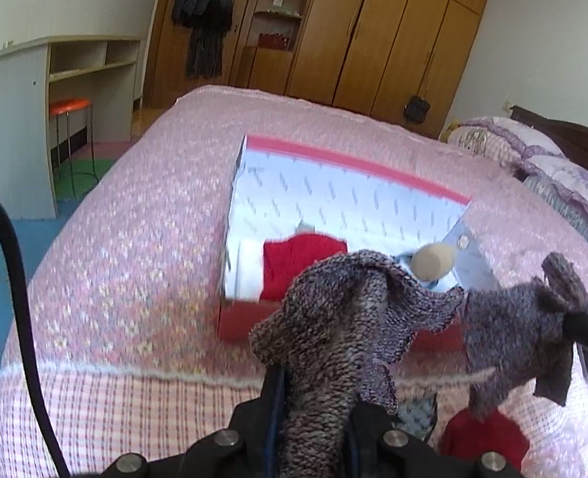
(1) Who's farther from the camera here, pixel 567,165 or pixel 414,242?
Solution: The more distant is pixel 567,165.
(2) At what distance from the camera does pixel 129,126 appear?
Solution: About 200.1 cm.
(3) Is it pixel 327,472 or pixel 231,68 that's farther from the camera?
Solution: Pixel 231,68 is the more distant one.
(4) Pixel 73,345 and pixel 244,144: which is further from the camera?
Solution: Pixel 244,144 sits farther back.
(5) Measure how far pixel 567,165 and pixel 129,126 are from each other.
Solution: Somewhere around 264.4 cm.
